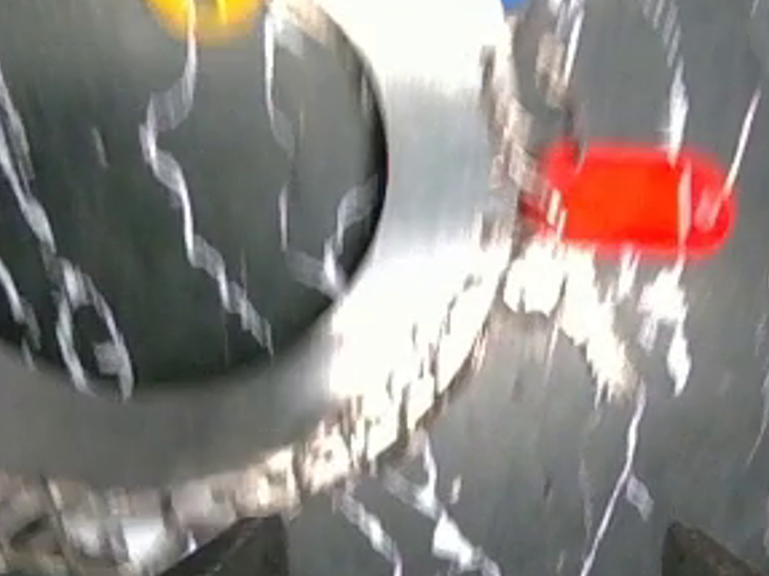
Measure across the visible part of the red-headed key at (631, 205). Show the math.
Physical size ≈ 2.2 cm
Opposite edges: (627, 249), (637, 145)
Size in pixels = √((637 - 627)² + (249 - 145)²) = 104 px
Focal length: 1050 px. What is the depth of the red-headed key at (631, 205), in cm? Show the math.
Depth = focal length × physical size / size in pixels = 1050 × 2.2 / 104 = 22.2 cm
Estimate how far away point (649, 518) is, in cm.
25.4
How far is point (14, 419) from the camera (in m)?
0.201
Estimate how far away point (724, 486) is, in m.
0.259
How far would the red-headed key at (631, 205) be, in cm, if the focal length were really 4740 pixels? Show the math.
Depth = focal length × physical size / size in pixels = 4740 × 2.2 / 104 = 100.3 cm
